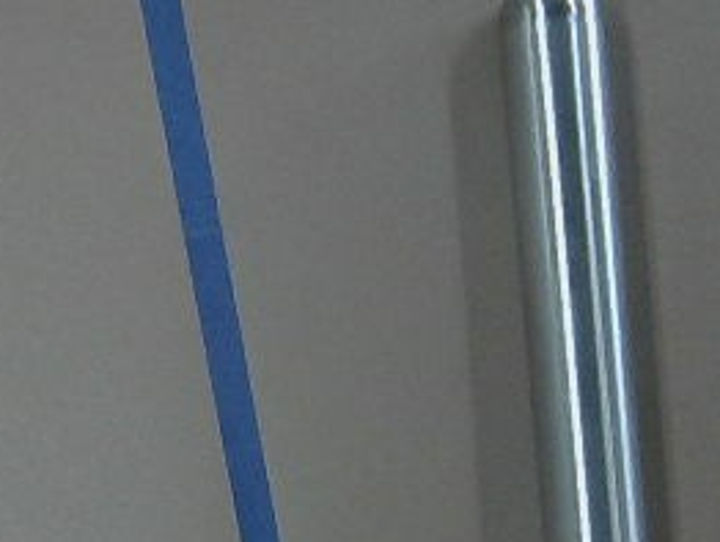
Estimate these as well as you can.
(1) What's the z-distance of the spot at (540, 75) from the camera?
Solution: The camera is 31.6 cm from the spot at (540, 75).
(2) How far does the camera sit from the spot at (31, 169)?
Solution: Around 31.5 cm.
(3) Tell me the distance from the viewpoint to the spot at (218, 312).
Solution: Roughly 32.6 cm from the viewpoint.
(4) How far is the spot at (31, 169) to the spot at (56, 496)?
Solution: roughly 8.5 cm
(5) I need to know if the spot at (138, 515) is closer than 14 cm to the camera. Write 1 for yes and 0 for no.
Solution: 0
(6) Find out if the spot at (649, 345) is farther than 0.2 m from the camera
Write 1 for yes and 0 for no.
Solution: 1
